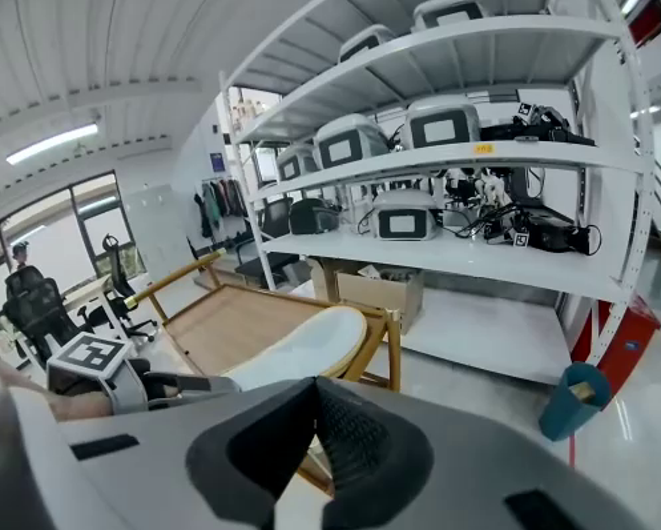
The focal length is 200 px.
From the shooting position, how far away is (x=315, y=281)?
1352 mm

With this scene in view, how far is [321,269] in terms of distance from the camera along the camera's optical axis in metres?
1.241

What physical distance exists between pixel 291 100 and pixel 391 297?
1.057 metres

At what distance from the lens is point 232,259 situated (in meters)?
3.212

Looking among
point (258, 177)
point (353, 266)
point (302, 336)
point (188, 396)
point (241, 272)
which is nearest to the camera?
point (188, 396)

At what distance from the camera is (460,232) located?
3.178 feet

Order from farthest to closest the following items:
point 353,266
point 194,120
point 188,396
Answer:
point 194,120
point 353,266
point 188,396

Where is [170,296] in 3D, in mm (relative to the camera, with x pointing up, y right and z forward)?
(-462, -2535, 2648)

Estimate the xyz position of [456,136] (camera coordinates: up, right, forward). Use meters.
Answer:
(0.508, 0.497, 0.663)

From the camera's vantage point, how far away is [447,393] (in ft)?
2.443

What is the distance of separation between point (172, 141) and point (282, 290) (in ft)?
12.768

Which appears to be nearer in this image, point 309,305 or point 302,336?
point 302,336

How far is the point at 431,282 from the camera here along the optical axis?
1.376 meters

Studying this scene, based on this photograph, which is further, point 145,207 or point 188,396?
point 145,207

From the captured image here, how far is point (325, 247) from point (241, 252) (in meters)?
2.915

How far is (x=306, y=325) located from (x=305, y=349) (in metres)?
0.054

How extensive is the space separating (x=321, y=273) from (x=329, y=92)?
1008 millimetres

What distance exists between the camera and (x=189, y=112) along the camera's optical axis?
7.642ft

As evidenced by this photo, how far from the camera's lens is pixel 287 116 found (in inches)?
41.37

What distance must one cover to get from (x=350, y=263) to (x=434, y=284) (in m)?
0.639

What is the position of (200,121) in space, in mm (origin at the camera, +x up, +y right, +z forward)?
(3211, -2786, 3462)

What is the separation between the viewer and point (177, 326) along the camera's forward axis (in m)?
0.502

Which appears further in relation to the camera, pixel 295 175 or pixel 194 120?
pixel 194 120
